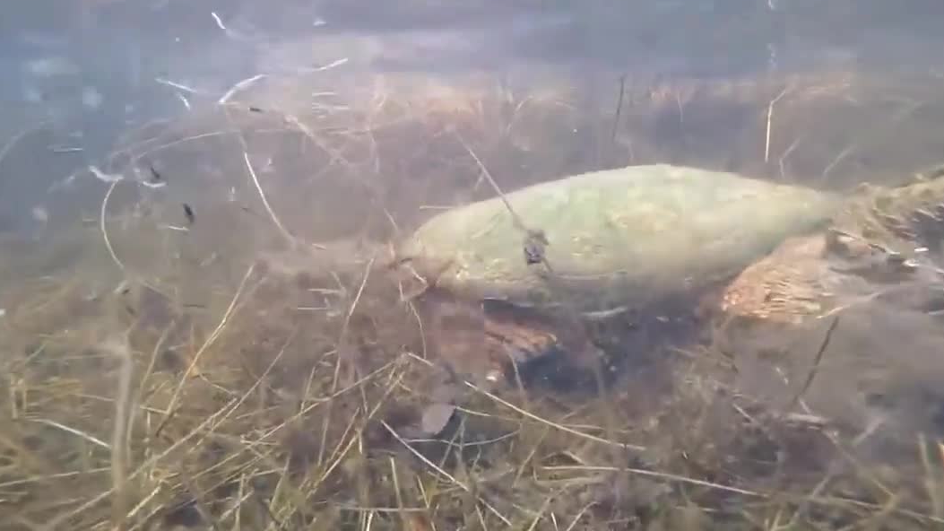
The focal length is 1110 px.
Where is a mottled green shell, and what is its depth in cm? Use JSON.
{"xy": [611, 237], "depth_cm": 76.3}
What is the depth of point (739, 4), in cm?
89.0
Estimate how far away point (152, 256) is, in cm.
85.8
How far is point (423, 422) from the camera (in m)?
0.733
